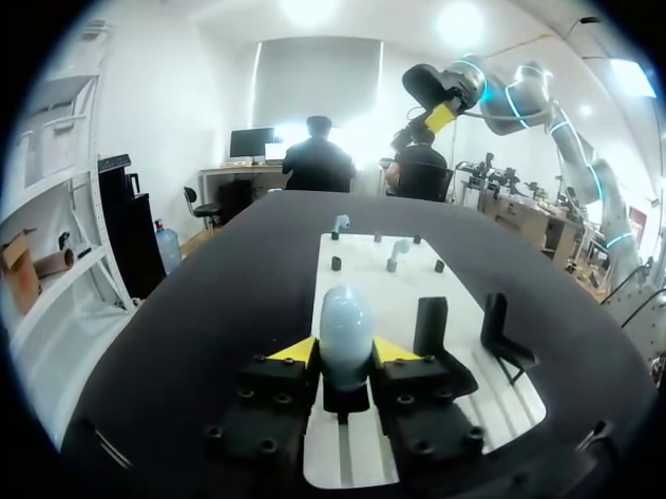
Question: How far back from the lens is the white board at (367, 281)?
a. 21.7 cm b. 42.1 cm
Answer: a. 21.7 cm

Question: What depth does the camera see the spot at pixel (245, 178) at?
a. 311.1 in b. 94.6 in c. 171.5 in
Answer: b. 94.6 in

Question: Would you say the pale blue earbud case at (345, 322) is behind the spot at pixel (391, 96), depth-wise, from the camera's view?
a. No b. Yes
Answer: a. No

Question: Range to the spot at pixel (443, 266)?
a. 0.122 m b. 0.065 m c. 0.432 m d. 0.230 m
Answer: d. 0.230 m

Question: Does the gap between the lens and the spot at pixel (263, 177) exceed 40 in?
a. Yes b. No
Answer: a. Yes

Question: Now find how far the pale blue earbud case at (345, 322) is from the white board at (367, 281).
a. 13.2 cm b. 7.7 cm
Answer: a. 13.2 cm

